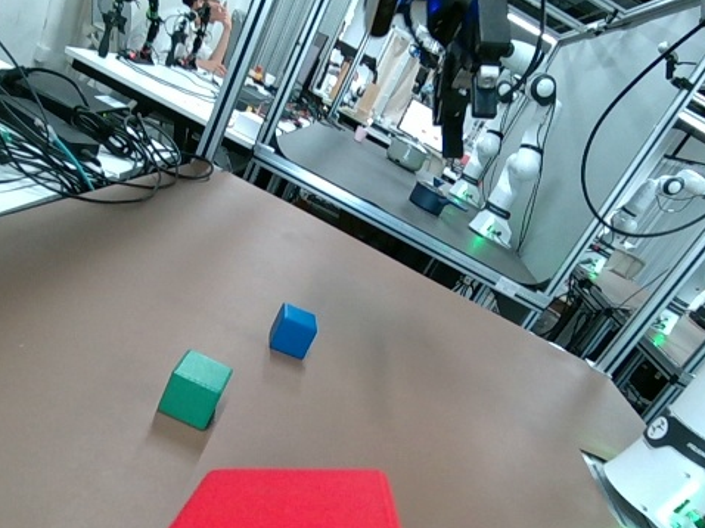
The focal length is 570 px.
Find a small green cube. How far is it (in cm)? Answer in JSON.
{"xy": [198, 381], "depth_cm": 55.7}
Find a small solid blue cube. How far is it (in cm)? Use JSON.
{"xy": [292, 332], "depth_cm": 77.6}
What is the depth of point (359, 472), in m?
0.154
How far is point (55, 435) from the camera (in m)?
0.470
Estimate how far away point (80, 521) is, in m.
0.413
